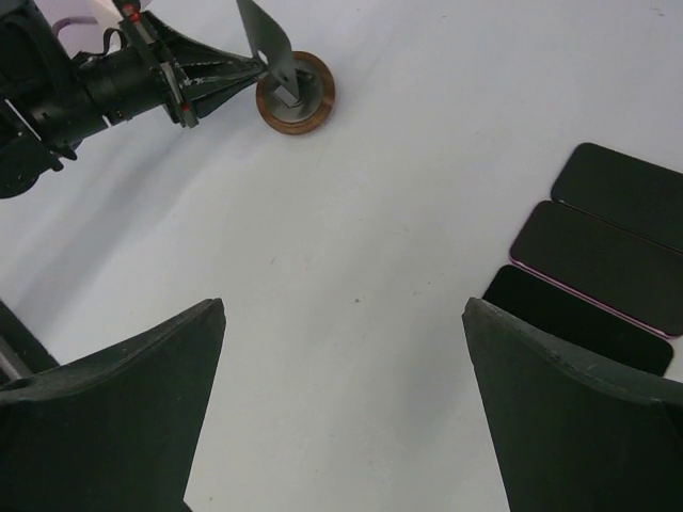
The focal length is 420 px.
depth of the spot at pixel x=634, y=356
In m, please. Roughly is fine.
approximately 0.33 m
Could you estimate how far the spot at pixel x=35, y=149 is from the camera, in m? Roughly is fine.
approximately 0.35 m
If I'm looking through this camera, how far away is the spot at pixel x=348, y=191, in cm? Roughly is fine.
approximately 45 cm
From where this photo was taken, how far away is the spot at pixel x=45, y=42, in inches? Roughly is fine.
approximately 13 in
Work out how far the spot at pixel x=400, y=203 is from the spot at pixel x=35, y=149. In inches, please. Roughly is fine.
approximately 13 in
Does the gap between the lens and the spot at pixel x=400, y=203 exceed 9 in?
yes
